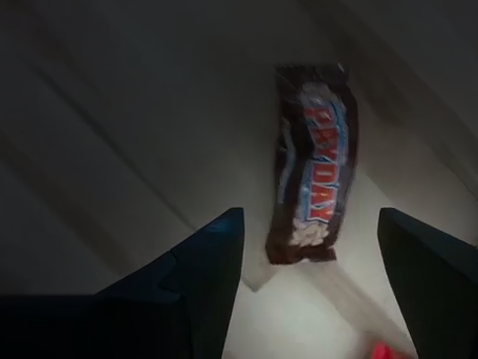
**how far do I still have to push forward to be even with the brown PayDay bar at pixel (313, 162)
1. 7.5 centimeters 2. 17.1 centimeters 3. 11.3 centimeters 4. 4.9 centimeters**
4.

